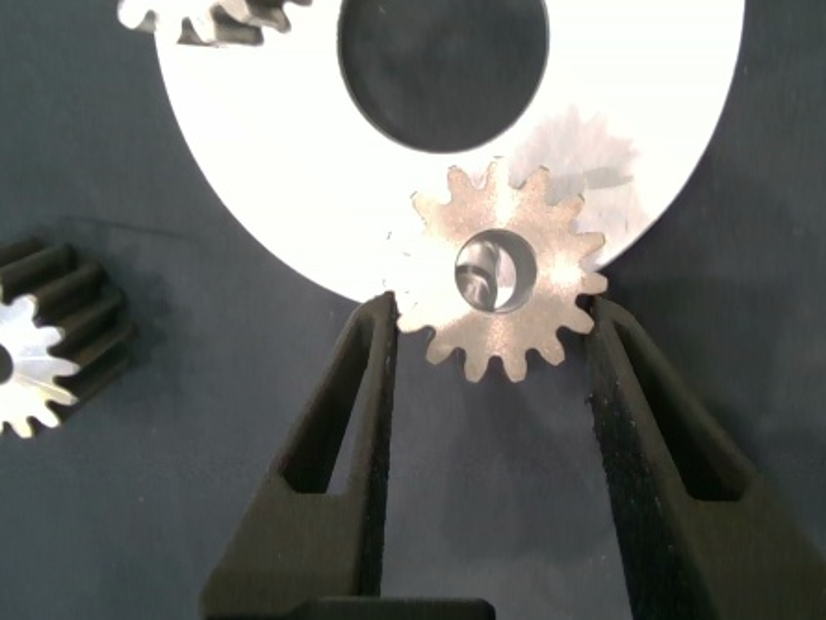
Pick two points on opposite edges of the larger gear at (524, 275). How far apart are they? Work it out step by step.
Actual span ≈ 3.7 cm
Opposite edges: (408, 261), (605, 285)
Span in pixels = √((605 - 408)² + (285 - 261)²) = 198 px
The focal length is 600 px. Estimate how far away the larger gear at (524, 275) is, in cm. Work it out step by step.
Depth = focal length · actual span / span in pixels = 600 · 3.7 / 198 = 11.2 cm
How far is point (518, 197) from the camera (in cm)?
10.7
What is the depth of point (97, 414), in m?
0.194
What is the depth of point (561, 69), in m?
0.144
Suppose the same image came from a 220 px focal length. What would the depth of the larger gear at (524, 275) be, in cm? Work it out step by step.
Depth = focal length · actual span / span in pixels = 220 · 3.7 / 198 = 4.1 cm
